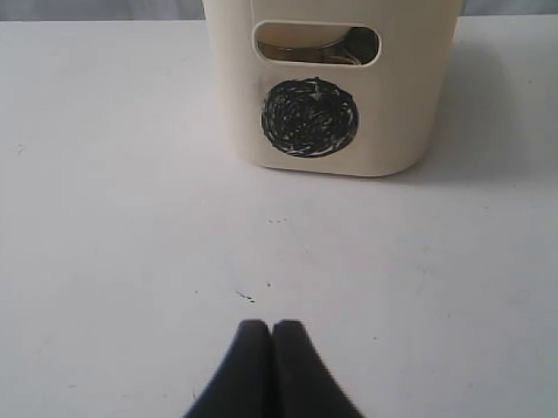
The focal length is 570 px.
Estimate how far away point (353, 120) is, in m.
0.385
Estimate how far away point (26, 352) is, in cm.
31.0
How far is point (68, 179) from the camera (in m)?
0.439
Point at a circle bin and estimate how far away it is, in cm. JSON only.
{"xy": [356, 120], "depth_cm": 38.4}
